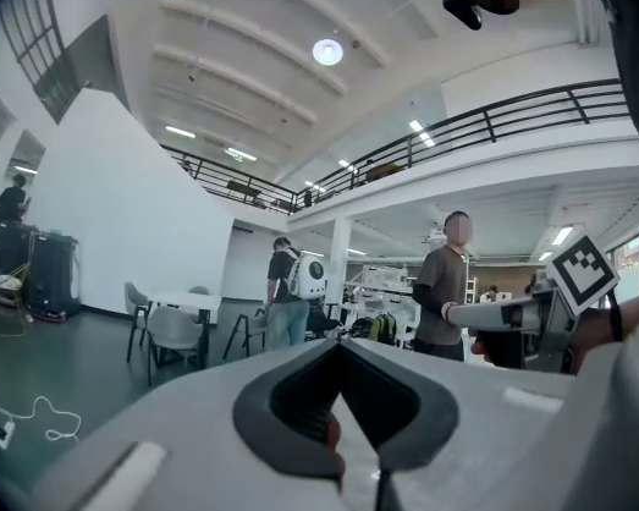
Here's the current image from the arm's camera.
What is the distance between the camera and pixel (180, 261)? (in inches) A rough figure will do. Around 100 inches.
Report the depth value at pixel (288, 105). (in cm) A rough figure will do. About 418 centimetres.
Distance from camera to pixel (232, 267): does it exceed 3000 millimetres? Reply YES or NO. YES
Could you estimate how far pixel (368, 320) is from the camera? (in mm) About 2730 millimetres.
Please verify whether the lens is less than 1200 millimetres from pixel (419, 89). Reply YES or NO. NO
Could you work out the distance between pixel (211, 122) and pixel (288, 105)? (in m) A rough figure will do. approx 2.80 metres
